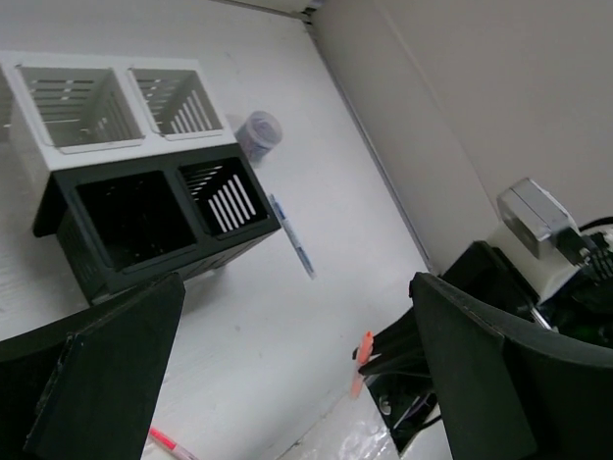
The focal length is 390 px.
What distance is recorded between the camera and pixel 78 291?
388 mm

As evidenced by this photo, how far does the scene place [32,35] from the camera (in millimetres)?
460

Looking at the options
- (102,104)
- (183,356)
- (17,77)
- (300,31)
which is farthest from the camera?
(300,31)

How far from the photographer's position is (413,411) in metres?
0.62

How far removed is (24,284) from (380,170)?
25.97 inches

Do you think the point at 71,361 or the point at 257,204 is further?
the point at 257,204

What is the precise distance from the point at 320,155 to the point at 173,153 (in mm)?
390

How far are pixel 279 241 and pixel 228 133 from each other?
0.673 feet

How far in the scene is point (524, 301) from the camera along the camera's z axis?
244mm

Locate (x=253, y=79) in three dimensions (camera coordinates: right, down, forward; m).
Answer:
(-0.093, -0.264, 0.679)

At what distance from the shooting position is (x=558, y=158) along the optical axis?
678mm

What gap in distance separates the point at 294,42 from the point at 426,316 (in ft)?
2.62

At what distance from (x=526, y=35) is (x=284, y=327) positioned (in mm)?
643

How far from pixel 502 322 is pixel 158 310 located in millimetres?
103

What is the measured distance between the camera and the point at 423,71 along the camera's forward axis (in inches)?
31.34

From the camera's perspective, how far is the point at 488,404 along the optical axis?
0.281 ft

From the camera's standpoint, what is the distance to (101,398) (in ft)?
0.31

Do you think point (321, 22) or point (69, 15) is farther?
point (321, 22)

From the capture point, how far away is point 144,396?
0.12 meters

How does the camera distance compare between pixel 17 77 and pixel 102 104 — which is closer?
pixel 17 77

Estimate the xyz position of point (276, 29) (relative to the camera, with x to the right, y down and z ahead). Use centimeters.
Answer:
(-6.1, -40.6, 78.3)

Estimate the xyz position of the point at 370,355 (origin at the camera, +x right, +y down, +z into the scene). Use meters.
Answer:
(0.047, 0.093, 0.283)

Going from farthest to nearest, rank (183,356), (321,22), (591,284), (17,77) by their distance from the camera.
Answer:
(321,22) > (183,356) > (17,77) > (591,284)
